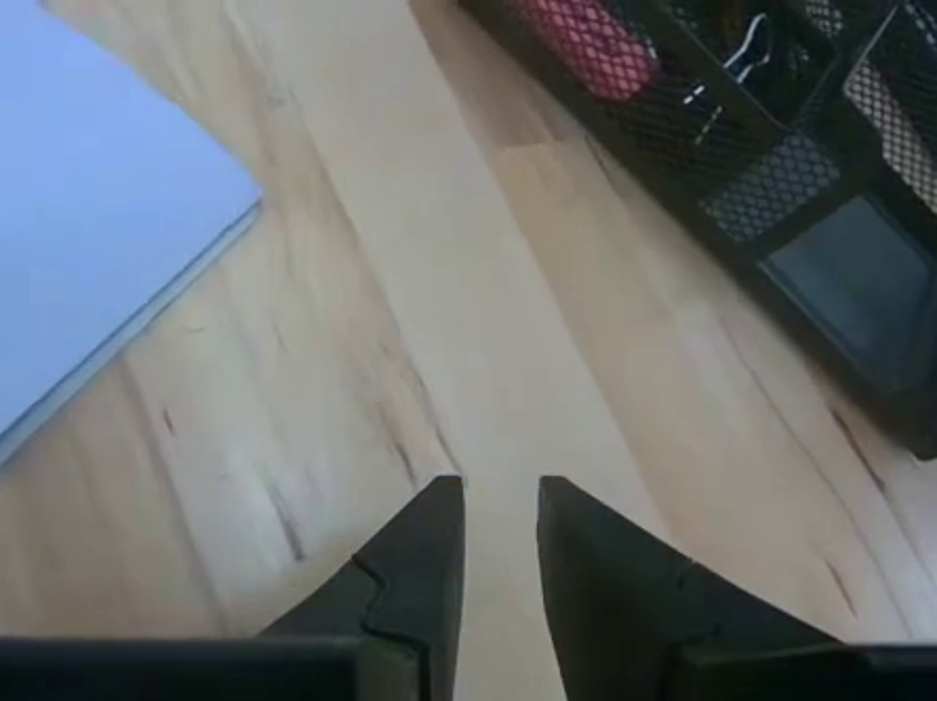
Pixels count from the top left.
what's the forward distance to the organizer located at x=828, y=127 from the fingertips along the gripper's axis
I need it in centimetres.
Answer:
8.4 cm
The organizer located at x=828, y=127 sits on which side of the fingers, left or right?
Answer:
right
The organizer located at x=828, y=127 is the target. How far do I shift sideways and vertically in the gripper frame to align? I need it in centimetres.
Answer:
8.7 cm to the right and 5.6 cm up
